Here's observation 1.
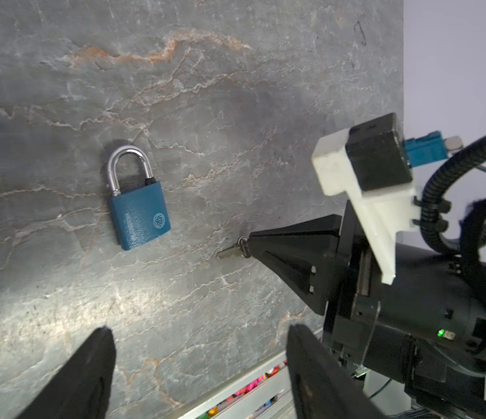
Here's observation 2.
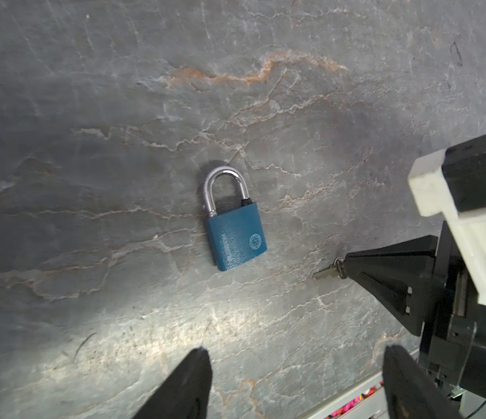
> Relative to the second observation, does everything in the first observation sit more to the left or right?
left
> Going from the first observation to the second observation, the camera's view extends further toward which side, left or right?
left
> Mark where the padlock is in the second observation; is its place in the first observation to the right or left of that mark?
left
